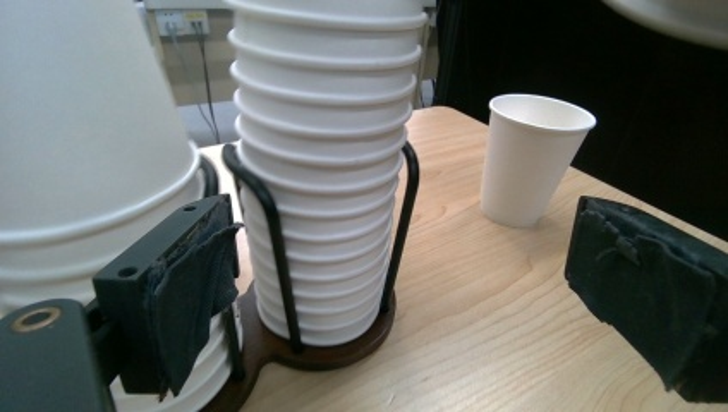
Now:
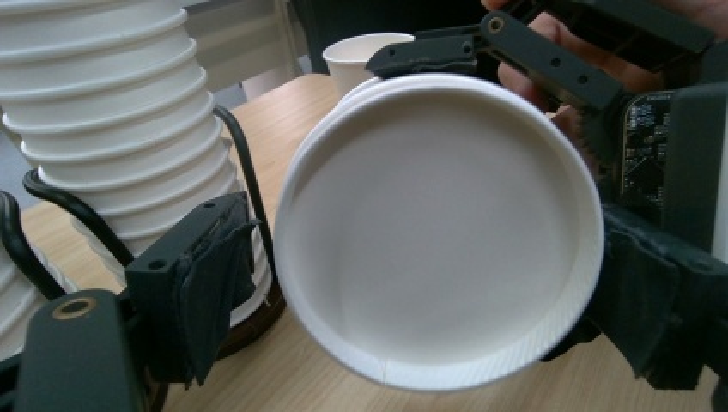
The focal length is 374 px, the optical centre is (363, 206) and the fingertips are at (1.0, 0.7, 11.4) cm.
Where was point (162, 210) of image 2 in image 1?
[329, 223]
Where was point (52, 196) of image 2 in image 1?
[246, 177]
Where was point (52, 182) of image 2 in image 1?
[249, 165]
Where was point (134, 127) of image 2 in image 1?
[345, 145]
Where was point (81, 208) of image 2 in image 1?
[265, 197]
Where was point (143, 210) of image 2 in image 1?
[314, 218]
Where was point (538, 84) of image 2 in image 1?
out of view
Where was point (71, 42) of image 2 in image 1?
[337, 58]
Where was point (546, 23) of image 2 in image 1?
out of view
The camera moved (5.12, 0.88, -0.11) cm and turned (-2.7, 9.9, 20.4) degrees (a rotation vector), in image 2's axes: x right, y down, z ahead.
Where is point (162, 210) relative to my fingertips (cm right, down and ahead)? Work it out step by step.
In image 1: (329, 223)
Lens distortion: small
With the camera's turn undone = (329, 223) rotated by (2.7, -9.9, -20.4) degrees = (269, 229)
Shift in x = 269 - 162 = 107 px
Pixels from centre = 269 - 363 = -94 px
Depth = (focal length * move right - pixels from centre * move ahead) / shift = (374 * 5.12 - (-94) * (-0.11)) / 107 = (1914.88 - 10.34) / 107 = 1904.54 / 107 = 17.8 cm
Right of the camera = (x - centre x) * depth / focal length = (162 - 363) * 17.8 / 374 = -9.6 cm
Down from the camera = (y - centre y) * depth / focal length = (210 - 206) * 17.8 / 374 = 0.2 cm
Offset = (right, down, depth) - fingertips = (-9.6, 0.2, 17.8) - (1.0, 0.7, 11.4) = (-10.6, -0.5, 6.4) cm
If I closed now, would that point be between the fingertips? no
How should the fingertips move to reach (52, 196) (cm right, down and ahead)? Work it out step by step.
In image 1: (246, 177)
Lens distortion: small
With the camera's turn undone = (246, 177) rotated by (2.7, -9.9, -20.4) degrees = (165, 215)
Shift in x = 165 - 52 = 113 px
Pixels from centre = 165 - 363 = -198 px
Depth = (focal length * move right - pixels from centre * move ahead) / shift = (374 * 5.12 - (-198) * (-0.11)) / 113 = (1914.88 - 21.78) / 113 = 1893.1 / 113 = 16.8 cm
Right of the camera: about -14.2 cm
Down from the camera: about -0.4 cm
Offset = (right, down, depth) - fingertips = (-14.2, -0.4, 16.8) - (1.0, 0.7, 11.4) = (-15.2, -1.1, 5.4) cm
If I closed now, would that point be between the fingertips? no
